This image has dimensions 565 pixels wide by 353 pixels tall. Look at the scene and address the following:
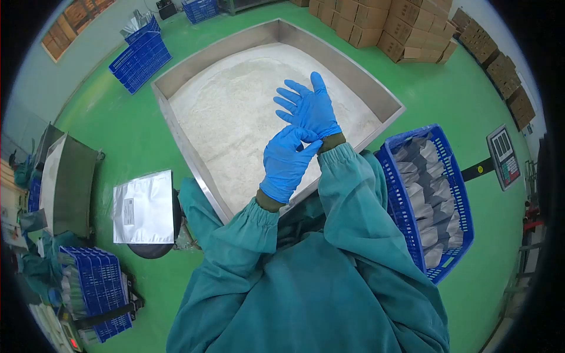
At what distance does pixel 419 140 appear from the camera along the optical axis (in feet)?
1.997

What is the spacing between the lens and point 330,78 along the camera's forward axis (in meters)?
0.708

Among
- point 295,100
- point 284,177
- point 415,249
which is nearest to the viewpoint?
point 284,177

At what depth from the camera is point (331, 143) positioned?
302 millimetres

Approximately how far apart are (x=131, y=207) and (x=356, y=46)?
230.8 centimetres

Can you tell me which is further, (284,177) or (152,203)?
(152,203)

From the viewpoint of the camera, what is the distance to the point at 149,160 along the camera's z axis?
5.349ft

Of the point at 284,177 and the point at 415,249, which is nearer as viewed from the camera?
the point at 284,177

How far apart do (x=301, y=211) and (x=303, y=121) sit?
0.257 m

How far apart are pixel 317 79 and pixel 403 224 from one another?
0.586m

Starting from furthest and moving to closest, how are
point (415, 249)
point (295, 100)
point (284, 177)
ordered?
point (415, 249)
point (295, 100)
point (284, 177)

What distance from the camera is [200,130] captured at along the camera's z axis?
0.706m

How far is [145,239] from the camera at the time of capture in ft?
1.591

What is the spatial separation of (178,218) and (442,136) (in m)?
1.157

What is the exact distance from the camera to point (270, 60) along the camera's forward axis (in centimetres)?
67.4

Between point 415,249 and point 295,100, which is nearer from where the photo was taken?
point 295,100

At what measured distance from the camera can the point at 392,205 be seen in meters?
0.579

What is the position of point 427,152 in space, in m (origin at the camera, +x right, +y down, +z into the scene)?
(0.763, -0.140, 0.662)

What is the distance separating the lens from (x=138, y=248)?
0.497 meters

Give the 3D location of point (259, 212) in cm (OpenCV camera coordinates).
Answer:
(-2.7, 5.3, 29.5)

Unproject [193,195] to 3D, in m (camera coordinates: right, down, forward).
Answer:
(-0.220, 0.042, 0.454)

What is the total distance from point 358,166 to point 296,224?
0.915ft

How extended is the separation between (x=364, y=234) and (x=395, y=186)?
0.385 meters
